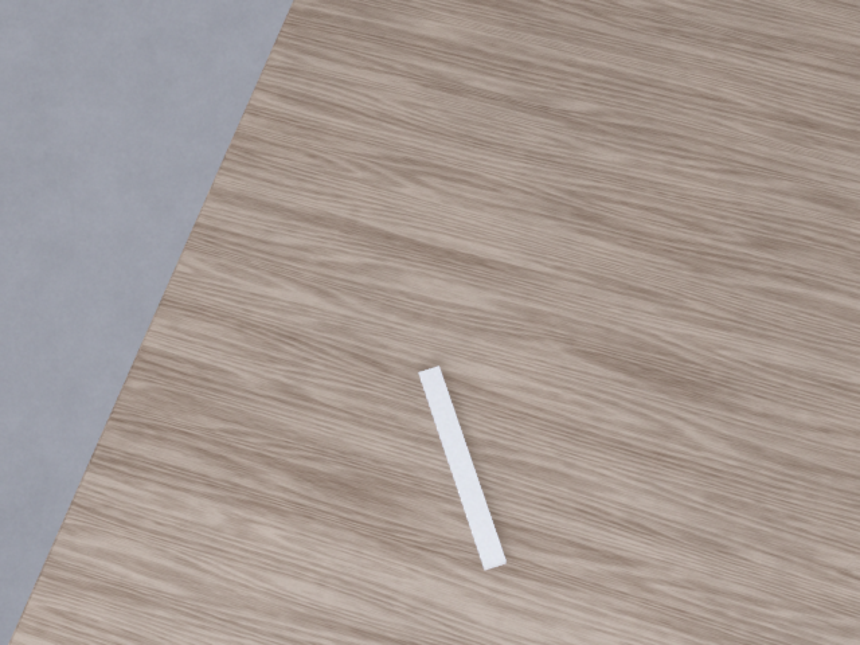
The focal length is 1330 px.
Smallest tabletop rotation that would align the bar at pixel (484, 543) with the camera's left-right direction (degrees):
73
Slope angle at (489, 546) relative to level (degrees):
0
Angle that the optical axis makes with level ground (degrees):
66
